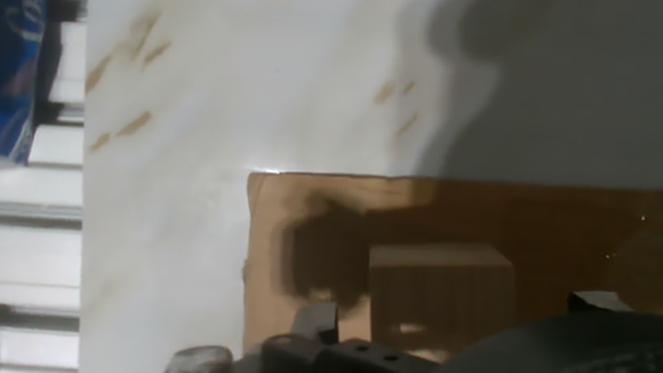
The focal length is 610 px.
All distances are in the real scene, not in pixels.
A straight line from pixel 613,138 to pixel 573,28 would be 4.8 centimeters long.
The segment joining pixel 574,76 and pixel 216,274 has a length of 17.4 centimeters.
From the lens, pixel 376,283 is about 20.6 centimeters away.
Pixel 613,138 appears at a camera distance of 25.2 centimeters.
Pixel 376,283 lies at a distance from pixel 200,50 of about 12.9 centimeters.
